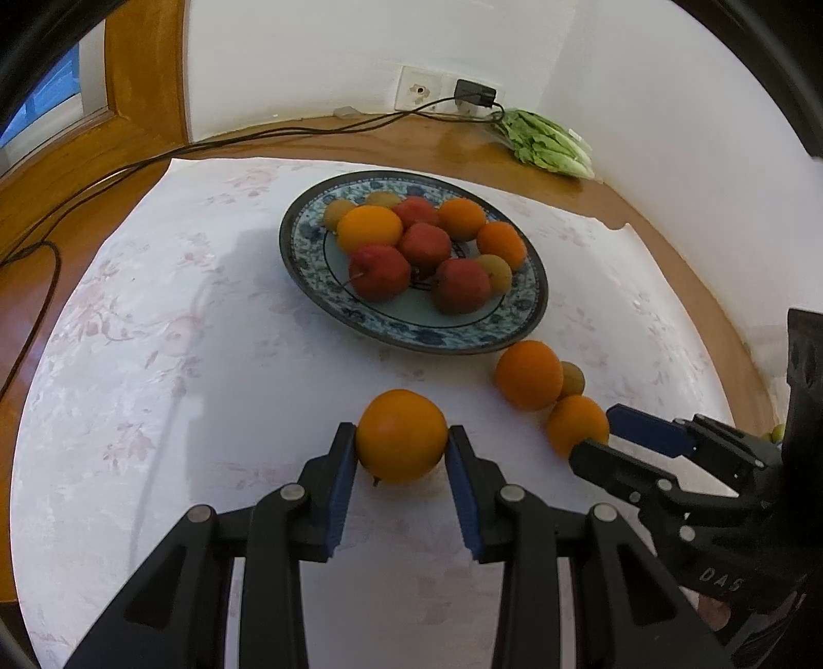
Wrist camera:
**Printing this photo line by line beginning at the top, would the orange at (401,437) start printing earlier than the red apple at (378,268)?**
no

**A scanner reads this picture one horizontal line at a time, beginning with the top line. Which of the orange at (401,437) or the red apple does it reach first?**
the red apple

